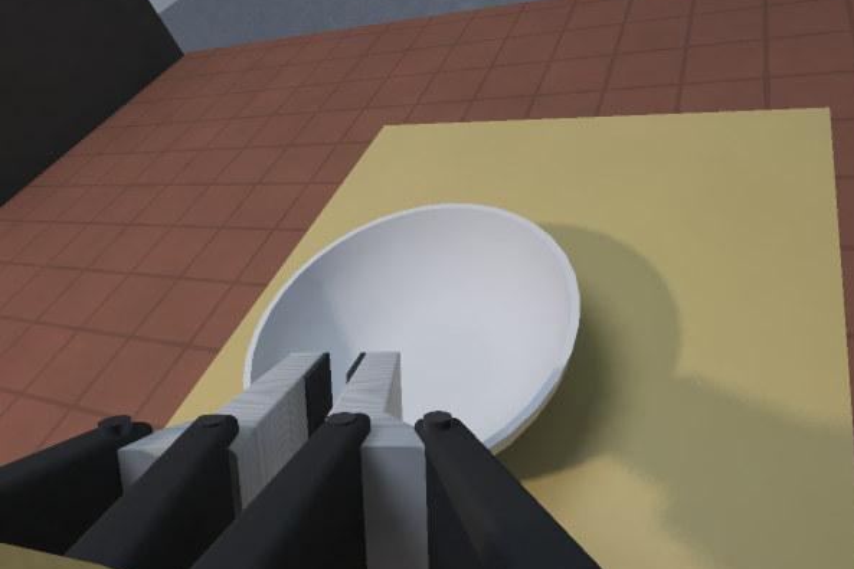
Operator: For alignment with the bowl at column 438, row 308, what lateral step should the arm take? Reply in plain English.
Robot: It comes to 1.7 cm right.
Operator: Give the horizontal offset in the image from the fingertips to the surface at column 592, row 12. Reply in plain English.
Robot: Approximately 13.4 cm right.
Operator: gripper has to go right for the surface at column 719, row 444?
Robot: Yes.
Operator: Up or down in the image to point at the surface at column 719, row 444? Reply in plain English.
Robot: Down from the camera's view.
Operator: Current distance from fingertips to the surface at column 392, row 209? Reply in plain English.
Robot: I'd put it at 21.0 cm.
